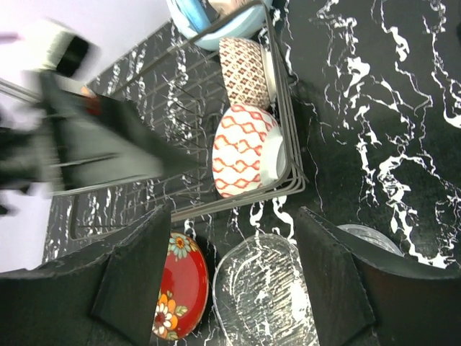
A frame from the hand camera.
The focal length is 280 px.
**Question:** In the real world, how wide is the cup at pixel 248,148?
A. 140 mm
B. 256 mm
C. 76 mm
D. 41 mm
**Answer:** C

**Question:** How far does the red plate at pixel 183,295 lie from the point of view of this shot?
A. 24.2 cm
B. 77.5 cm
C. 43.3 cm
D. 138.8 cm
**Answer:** C

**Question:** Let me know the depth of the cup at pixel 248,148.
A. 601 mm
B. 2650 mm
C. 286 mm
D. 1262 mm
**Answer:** C

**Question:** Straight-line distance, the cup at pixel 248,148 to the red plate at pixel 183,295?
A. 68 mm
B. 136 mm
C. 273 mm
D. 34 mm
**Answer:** C

